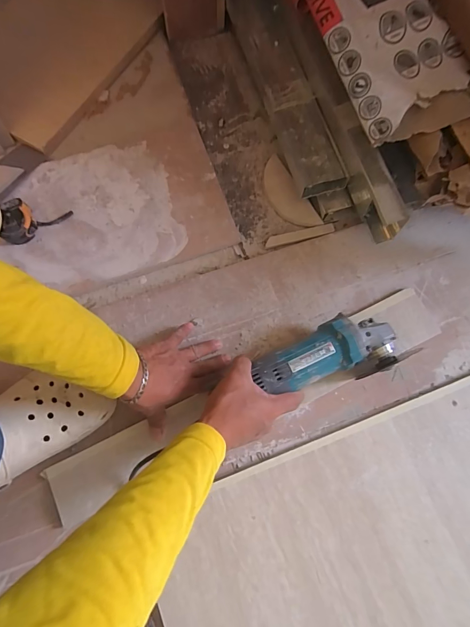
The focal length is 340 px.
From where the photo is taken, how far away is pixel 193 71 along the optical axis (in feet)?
2.243

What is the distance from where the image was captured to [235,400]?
39.5 centimetres

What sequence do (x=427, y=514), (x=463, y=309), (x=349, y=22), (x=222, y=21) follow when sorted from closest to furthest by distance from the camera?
(x=349, y=22) → (x=427, y=514) → (x=463, y=309) → (x=222, y=21)

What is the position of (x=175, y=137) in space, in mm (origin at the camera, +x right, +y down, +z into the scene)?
(-108, -320, 626)

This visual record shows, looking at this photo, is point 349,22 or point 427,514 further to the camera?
point 427,514

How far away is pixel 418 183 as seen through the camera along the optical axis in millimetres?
497

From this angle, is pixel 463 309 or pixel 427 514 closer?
pixel 427 514

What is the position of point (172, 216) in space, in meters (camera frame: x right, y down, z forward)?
(-0.106, -0.165, 0.582)

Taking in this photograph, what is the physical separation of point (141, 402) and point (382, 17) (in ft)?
1.822

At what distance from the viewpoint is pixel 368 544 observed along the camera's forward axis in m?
0.449

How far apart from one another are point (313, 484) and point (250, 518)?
0.313 feet

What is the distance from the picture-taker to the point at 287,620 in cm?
42.5

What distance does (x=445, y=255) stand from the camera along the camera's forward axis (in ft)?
1.888

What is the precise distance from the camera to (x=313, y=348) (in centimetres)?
45.1

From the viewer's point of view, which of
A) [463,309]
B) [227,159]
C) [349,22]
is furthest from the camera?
[227,159]

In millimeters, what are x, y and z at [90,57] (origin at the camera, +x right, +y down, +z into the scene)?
(-278, -493, 663)

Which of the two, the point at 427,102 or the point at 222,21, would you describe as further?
the point at 222,21

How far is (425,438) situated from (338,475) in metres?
0.136

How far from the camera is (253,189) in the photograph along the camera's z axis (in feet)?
1.994

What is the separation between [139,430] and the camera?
1.588 ft

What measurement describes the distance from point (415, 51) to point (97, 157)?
0.507m

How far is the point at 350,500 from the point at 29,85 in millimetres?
936

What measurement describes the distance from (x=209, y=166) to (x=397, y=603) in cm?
68.9
